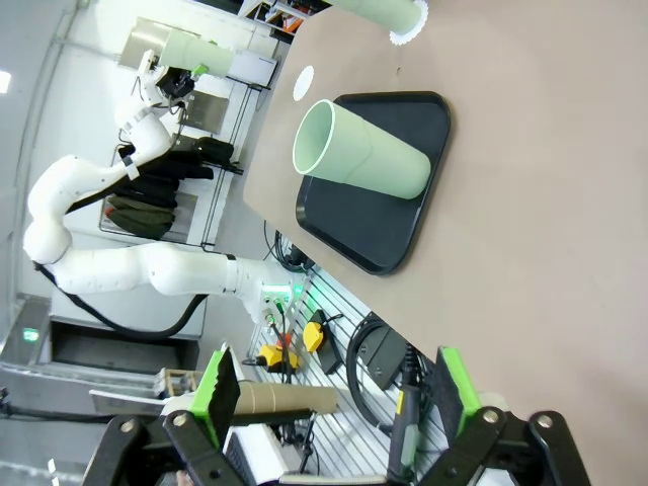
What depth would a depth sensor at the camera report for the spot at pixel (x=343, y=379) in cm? Around 68.2 cm
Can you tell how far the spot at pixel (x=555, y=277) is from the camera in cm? Around 28.7 cm
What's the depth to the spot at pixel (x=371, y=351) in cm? Around 61.9 cm
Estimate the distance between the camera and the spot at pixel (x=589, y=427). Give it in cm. Around 22.7 cm
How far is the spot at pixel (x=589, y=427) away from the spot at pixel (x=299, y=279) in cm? Around 70.7 cm
